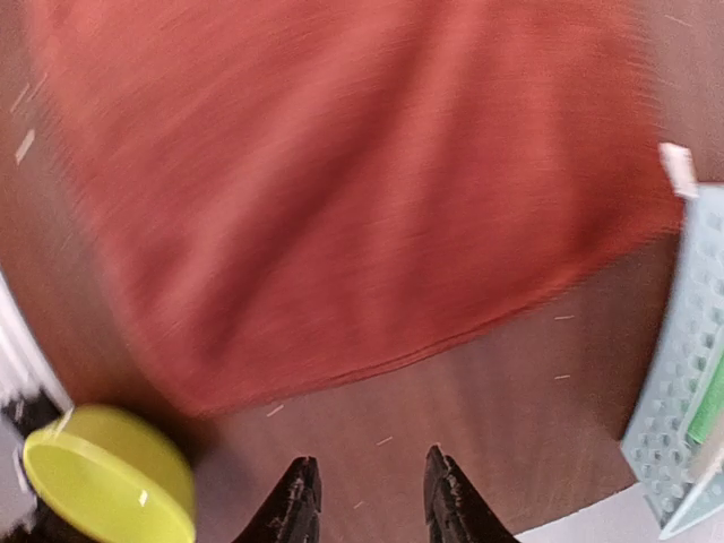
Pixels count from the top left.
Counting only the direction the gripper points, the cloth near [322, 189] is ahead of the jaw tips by 9 centimetres.
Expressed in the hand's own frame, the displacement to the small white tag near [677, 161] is 16 centimetres right, 8 centimetres up and 10 centimetres forward.
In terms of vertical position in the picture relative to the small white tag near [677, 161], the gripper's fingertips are further down.
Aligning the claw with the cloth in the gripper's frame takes 2 centimetres left and 6 centimetres up.
